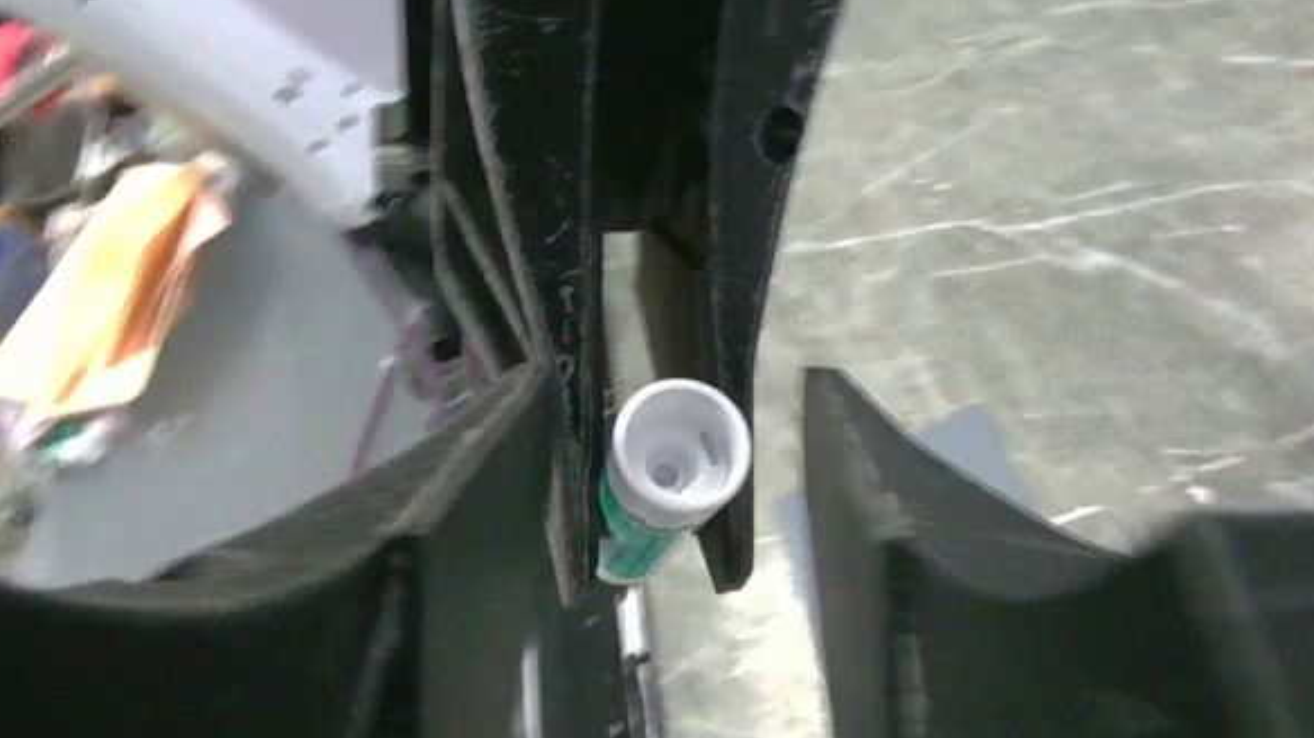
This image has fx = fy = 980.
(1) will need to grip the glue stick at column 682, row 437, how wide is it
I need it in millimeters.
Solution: approx. 18 millimetres
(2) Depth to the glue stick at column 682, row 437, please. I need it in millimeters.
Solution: approx. 144 millimetres
